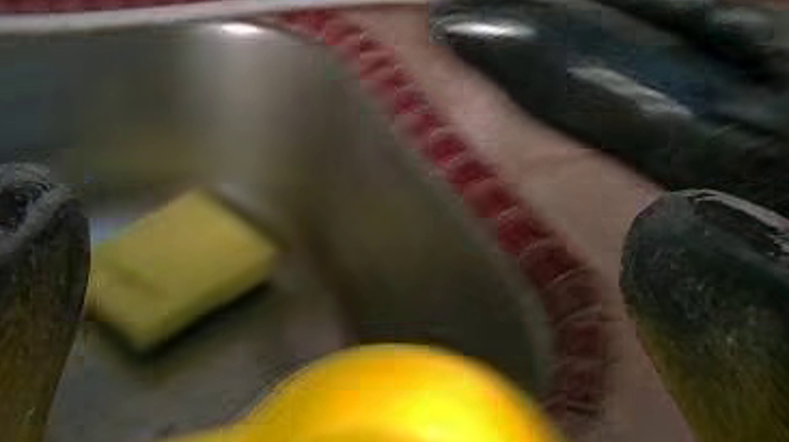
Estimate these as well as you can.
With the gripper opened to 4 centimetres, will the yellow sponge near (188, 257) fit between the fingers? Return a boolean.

False

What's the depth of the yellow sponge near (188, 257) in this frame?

483 millimetres

